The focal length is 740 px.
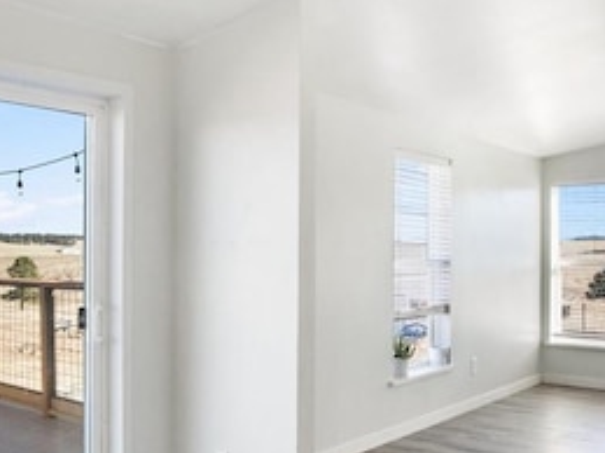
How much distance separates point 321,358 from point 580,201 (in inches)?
167

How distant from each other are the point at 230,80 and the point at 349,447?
2561 mm

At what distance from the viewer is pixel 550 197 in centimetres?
775

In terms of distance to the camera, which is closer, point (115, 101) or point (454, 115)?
point (115, 101)

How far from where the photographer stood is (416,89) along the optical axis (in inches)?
192

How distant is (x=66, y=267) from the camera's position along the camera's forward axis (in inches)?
133

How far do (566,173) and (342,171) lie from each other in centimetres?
374

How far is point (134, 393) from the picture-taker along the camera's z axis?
3390 millimetres

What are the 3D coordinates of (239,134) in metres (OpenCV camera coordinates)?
(-0.28, -0.40, 3.39)

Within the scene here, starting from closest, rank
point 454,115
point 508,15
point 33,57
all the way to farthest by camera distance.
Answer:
point 33,57
point 508,15
point 454,115

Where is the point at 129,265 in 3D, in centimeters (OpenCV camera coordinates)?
(-80, 19, 341)

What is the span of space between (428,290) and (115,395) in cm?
307

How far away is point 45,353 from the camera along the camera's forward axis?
3.37 m

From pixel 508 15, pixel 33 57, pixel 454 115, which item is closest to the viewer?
pixel 33 57

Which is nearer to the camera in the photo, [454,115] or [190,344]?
[190,344]

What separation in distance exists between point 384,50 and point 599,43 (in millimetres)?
1268

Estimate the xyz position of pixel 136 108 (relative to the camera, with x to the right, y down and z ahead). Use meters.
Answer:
(-0.77, -0.53, 3.52)

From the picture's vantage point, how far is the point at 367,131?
5.08 m

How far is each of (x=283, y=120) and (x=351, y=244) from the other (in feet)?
5.89

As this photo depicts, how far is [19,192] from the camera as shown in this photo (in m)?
3.22

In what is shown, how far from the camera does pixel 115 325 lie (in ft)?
11.1

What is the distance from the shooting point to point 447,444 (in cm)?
506

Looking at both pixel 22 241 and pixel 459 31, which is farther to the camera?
pixel 459 31
